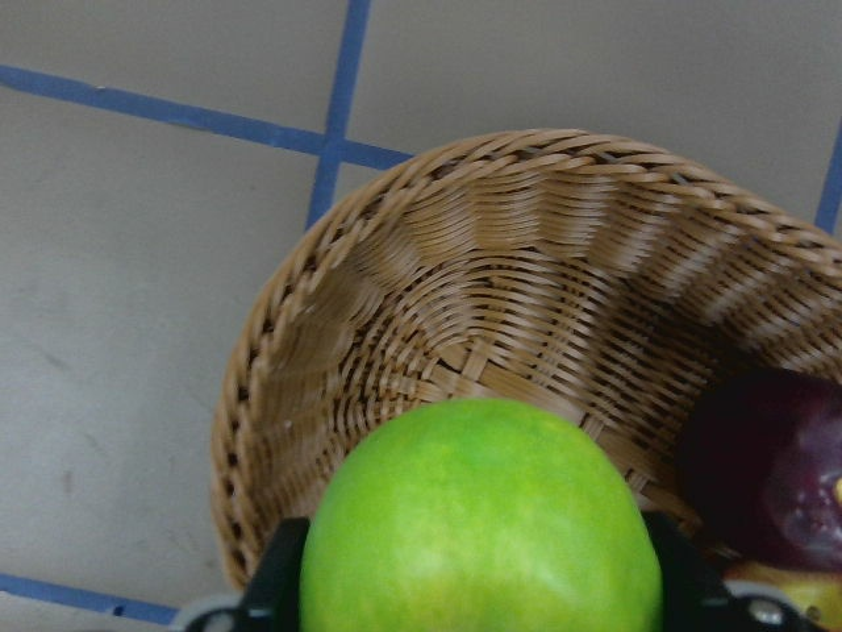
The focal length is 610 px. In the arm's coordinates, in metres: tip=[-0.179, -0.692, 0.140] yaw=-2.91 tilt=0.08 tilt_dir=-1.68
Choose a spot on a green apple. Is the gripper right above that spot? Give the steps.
Green apple: at (478, 514)
Going straight down, the gripper lands at: (468, 536)
Offset right in the image ≈ -0.001 m
Offset up in the image ≈ 0.018 m
Image right, in the arm's axes = (cos(yaw), sin(yaw)) = (cos(-2.91), sin(-2.91)) = (-0.973, -0.230)
Image up, in the arm's axes = (-sin(yaw), cos(yaw)) = (0.230, -0.973)
Move = offset right * image right + offset up * image up = -0.001 * (-0.973, -0.230) + 0.018 * (0.230, -0.973) = (0.005, -0.017) m
Target = tip + move = (-0.179, -0.692) + (0.005, -0.017) = (-0.174, -0.709) m
Length of the move = sqrt(0.005^2 + (-0.017)^2) = 0.018 m
Lined up (within 0.02 m)? 0.018 < 0.02, so yes
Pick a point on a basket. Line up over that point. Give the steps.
Basket: at (574, 273)
Going straight down, the gripper lands at: (468, 536)
Offset right in the image ≈ 0.060 m
Offset up in the image ≈ 0.072 m
Image right, in the arm's axes = (cos(yaw), sin(yaw)) = (cos(-2.91), sin(-2.91)) = (-0.973, -0.230)
Image up, in the arm's axes = (-sin(yaw), cos(yaw)) = (0.230, -0.973)
Move = offset right * image right + offset up * image up = 0.060 * (-0.973, -0.230) + 0.072 * (0.230, -0.973) = (-0.042, -0.084) m
Target = tip + move = (-0.179, -0.692) + (-0.042, -0.084) = (-0.221, -0.776) m
Length of the move = sqrt((-0.042)^2 + (-0.084)^2) = 0.094 m
Lined up before the move (within 0.02 m)? 0.094 >= 0.02, so no
